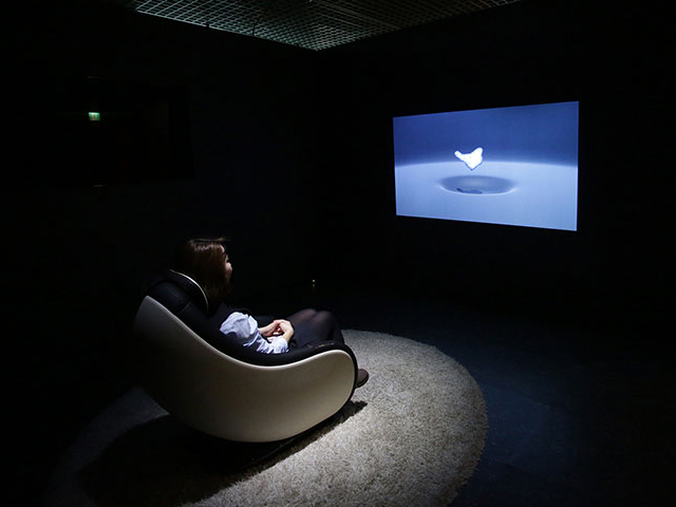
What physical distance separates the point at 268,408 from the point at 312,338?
1.94 ft

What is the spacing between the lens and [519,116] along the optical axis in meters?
4.25

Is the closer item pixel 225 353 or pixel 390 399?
pixel 225 353

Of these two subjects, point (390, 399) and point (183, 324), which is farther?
point (390, 399)

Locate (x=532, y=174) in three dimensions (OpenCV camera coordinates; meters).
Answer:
(1.67, -0.67, 4.24)

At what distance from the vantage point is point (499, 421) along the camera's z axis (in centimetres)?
283

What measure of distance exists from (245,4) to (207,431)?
133 inches

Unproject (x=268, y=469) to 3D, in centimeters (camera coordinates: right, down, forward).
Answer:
(-35, 108, 248)

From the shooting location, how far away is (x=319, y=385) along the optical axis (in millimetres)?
2553

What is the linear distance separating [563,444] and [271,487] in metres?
1.52

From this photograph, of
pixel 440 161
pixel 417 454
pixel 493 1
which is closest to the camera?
pixel 417 454

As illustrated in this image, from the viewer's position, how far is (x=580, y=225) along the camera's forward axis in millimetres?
4066

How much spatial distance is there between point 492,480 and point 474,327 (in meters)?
2.08

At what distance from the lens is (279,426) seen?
8.10ft

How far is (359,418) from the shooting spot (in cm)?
289

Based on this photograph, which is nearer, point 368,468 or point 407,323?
point 368,468

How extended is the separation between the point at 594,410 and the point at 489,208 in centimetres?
217

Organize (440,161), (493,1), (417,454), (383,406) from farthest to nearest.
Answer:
(440,161) → (493,1) → (383,406) → (417,454)

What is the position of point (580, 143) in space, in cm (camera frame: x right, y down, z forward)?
(194, -88, 395)

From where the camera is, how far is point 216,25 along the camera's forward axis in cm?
478

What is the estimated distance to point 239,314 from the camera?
2.55 meters

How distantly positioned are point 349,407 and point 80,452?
1.51m

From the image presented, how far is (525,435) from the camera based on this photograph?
269cm
